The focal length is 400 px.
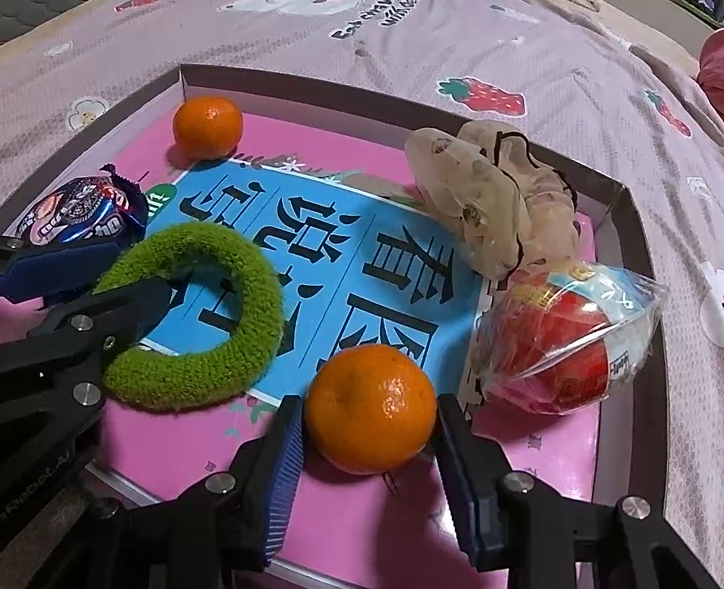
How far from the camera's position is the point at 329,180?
0.649 feet

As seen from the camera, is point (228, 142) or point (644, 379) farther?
point (228, 142)

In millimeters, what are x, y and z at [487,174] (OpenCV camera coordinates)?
(41, -40, 125)

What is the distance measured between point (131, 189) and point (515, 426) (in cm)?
18.6

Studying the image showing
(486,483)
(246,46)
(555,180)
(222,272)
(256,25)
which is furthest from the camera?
(256,25)

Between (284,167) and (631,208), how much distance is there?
0.188 m

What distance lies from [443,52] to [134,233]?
30.8 centimetres

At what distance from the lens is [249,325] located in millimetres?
126

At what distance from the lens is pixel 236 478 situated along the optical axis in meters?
0.075

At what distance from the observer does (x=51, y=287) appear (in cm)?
12.7

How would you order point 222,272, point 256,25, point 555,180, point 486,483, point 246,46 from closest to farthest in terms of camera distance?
point 486,483 → point 222,272 → point 555,180 → point 246,46 → point 256,25

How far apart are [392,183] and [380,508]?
6.03 inches

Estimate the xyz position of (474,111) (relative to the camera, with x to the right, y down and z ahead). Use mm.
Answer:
(82, -135, 265)

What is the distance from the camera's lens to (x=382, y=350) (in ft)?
0.363

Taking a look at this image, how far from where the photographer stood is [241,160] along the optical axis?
0.670ft

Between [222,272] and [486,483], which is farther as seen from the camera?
[222,272]

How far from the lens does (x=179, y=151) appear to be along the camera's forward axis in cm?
20.6

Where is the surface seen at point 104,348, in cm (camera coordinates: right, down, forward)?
(-7.8, 1.6, 10.3)

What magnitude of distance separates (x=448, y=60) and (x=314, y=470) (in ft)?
1.107

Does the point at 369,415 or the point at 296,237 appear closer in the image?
the point at 369,415

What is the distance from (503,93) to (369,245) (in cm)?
21.6

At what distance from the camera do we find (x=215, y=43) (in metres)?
0.290

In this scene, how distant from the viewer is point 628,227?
6.95 inches
